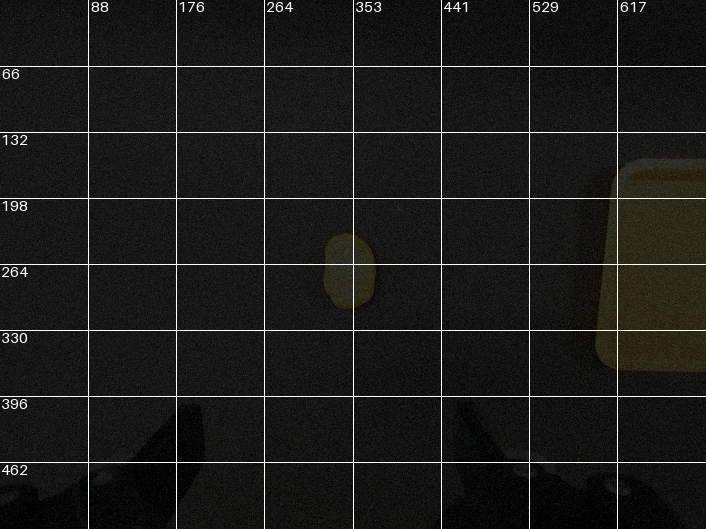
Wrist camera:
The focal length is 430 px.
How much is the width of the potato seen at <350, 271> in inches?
2.5in

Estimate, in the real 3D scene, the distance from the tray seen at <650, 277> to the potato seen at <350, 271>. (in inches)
15.2in

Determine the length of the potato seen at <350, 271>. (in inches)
3.7in

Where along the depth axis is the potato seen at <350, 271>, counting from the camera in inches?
20.1in

